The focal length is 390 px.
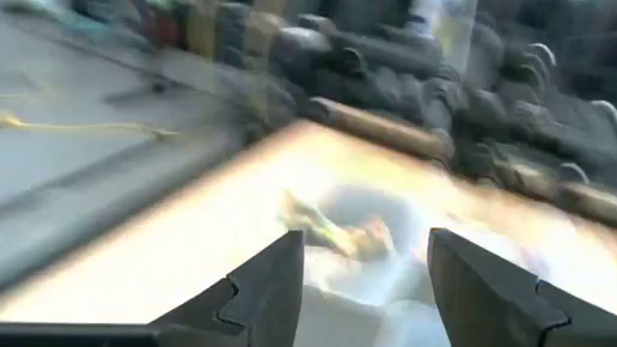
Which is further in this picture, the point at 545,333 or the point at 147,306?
the point at 147,306

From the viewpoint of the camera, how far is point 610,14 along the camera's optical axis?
63.9 centimetres

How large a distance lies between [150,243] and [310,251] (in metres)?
0.204

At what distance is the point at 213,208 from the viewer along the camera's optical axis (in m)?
0.585

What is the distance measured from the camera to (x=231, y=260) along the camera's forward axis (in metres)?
0.495

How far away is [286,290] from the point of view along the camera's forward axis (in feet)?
0.270

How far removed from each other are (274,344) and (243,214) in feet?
1.709

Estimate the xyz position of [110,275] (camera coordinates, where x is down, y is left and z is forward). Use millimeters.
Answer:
(114, 220, 434)

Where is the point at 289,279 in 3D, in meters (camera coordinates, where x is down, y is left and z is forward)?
(0.023, 0.004, 0.086)

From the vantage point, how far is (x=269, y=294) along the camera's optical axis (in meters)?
0.070

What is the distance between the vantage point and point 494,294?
0.218 feet

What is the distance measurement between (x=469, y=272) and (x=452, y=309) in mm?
13

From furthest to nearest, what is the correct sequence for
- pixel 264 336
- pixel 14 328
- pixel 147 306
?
1. pixel 147 306
2. pixel 264 336
3. pixel 14 328

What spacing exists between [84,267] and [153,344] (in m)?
0.473

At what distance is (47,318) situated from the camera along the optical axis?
0.366 meters

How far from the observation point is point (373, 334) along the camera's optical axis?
0.429m

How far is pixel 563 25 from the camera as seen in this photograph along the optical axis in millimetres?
671

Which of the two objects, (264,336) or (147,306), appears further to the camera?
(147,306)

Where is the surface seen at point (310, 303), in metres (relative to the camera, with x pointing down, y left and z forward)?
(0.151, -0.002, 0.449)

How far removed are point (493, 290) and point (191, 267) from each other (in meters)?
0.450

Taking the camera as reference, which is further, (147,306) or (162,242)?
(162,242)

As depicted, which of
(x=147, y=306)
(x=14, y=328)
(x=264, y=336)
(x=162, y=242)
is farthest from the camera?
(x=162, y=242)

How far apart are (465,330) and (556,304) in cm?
2.2
